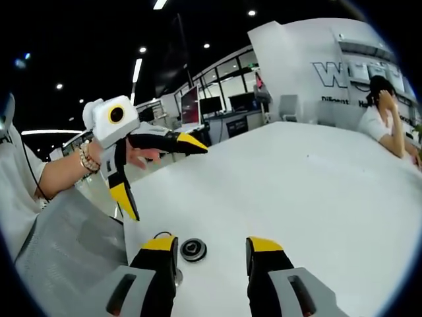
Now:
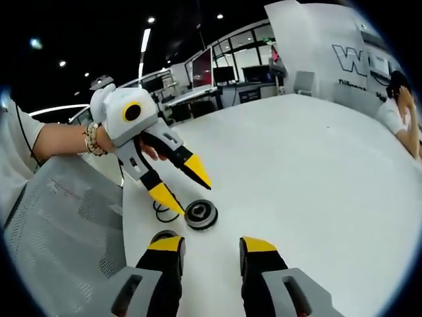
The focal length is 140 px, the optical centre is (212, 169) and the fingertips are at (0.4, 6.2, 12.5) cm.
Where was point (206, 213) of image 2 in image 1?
[197, 249]
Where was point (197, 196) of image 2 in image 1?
[189, 233]
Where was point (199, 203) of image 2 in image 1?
[191, 241]
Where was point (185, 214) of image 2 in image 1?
[180, 249]
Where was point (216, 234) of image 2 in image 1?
[207, 264]
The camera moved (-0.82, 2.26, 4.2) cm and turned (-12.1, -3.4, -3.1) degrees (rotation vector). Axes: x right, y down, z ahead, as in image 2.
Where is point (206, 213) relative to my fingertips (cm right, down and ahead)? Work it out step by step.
Same point in image 1: (197, 249)
Lens distortion: too large to triangulate
Depth ≈ 16.4 cm
Right of the camera ≈ -0.7 cm
Down from the camera ≈ 5.4 cm
Offset = (right, down, depth) − fingertips = (-0.7, 5.4, 16.4) − (0.4, 6.2, 12.5) = (-1.1, -0.8, 3.9) cm
Between the fingers? no
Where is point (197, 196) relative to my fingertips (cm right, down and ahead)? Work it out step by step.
Same point in image 1: (189, 233)
Lens distortion: small
Corrected for the turn = (189, 233) rotated by (12.1, 3.4, 3.1) degrees = (196, 199)
Shift in y = 199 − 196 = 3 px, too small to triangulate
Depth ≈ 21.7 cm
Right of the camera = (x − centre x) × depth ÷ focal length = (197 − 212) × 21.7 ÷ 140 = -2.3 cm
Down from the camera = (y − centre y) × depth ÷ focal length = (196 − 169) × 21.7 ÷ 140 = 4.2 cm
Offset = (right, down, depth) − fingertips = (-2.3, 4.2, 21.7) − (0.4, 6.2, 12.5) = (-2.7, -2.0, 9.2) cm
Between the fingers? no
